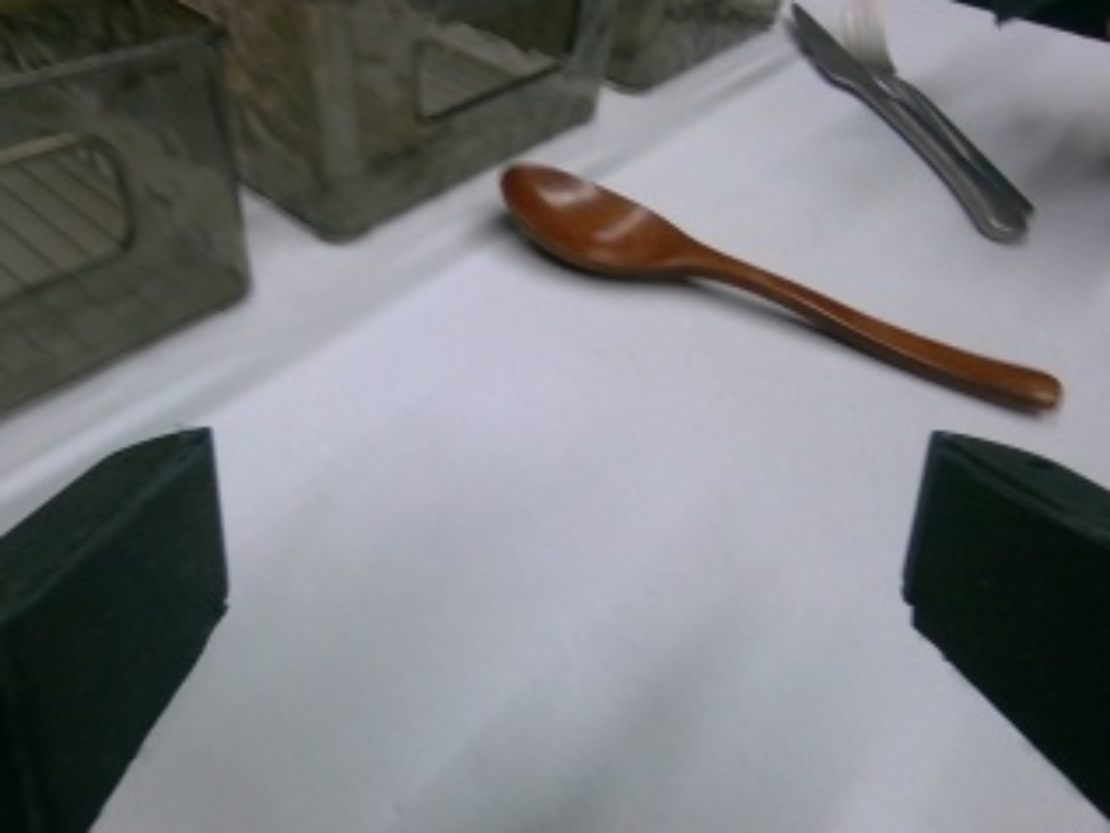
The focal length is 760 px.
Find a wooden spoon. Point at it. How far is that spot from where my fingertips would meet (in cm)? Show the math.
Where the fingertips would meet: pixel (566, 456), depth ~ 11.2 cm
Wooden spoon: pixel (607, 236), depth ~ 24.2 cm
Forward = object depth - fingertip depth = 24.2 - 11.2 = 13.0 cm
Right of the fingertips ~ 2.6 cm
Down from the fingertips ~ -6.3 cm
Straight-line distance = sqrt(forward**2 + right**2 + down**2) = sqrt(13.0**2 + 2.6**2 + (-6.3)**2) = 14.7 cm
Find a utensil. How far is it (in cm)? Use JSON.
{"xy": [999, 218], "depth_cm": 28.7}
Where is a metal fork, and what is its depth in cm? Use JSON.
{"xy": [866, 36], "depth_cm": 40.8}
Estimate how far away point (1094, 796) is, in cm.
7.1
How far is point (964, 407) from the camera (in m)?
0.223
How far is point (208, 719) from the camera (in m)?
0.145
